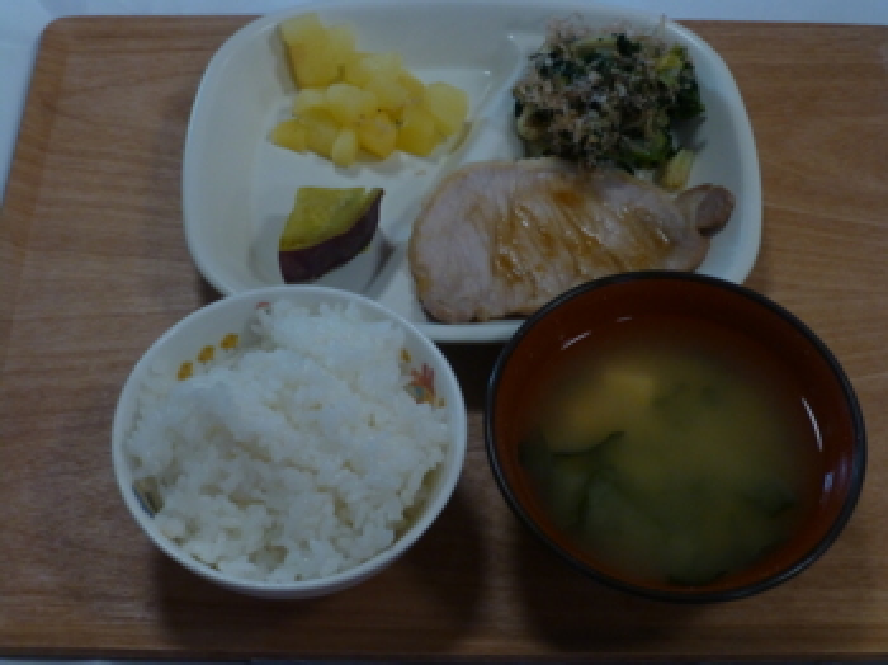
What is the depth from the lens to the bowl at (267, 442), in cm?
50.4
